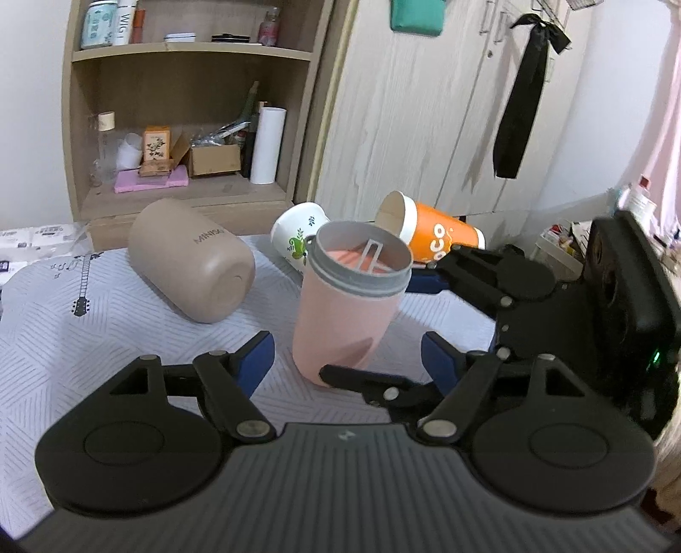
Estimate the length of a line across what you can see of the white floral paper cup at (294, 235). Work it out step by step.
Real size ≈ 6.2 cm
Edge pixels: (283, 258), (311, 202)
Size in pixels = sqrt((311 - 283)^2 + (258 - 202)^2) = 63 px
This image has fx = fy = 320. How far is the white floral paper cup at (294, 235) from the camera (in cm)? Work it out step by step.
Depth = focal length * real size / size in pixels = 320 * 6.2 / 63 = 31.5 cm
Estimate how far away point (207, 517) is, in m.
0.034
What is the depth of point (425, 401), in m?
0.140
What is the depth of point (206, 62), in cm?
63.5
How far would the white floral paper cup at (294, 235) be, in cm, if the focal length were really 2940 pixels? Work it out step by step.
Depth = focal length * real size / size in pixels = 2940 * 6.2 / 63 = 289.3 cm
